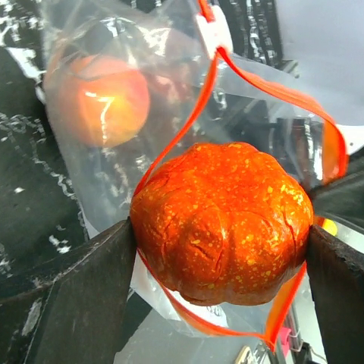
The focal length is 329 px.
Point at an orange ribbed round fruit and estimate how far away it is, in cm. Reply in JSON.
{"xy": [221, 221], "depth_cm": 11.7}
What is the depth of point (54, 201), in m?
0.297
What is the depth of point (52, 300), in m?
0.074
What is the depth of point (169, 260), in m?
0.120
